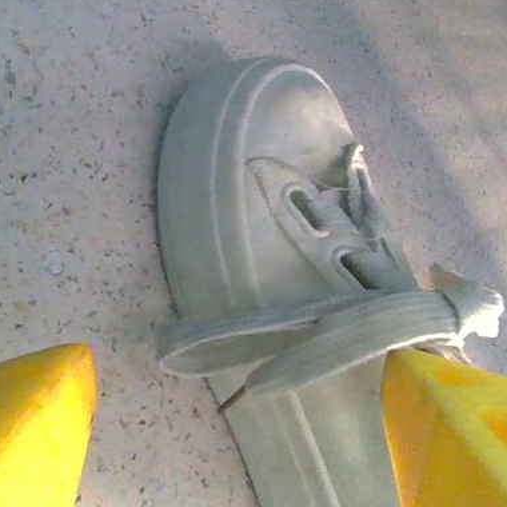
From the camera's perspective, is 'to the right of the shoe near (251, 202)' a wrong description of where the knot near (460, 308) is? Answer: no
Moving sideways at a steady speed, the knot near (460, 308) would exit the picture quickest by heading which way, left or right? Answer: right
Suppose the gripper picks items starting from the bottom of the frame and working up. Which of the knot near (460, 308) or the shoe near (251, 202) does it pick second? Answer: the shoe
